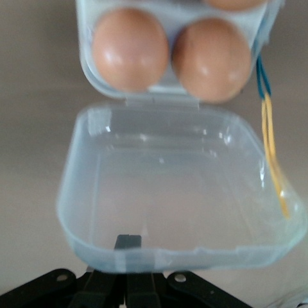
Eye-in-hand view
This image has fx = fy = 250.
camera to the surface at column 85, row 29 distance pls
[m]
0.13 m
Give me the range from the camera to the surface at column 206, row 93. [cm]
14 cm
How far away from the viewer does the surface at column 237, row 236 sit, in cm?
31 cm
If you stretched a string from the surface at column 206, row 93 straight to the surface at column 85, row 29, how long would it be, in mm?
74 mm
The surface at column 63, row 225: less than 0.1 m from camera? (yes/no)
No
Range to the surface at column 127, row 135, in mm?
224 mm
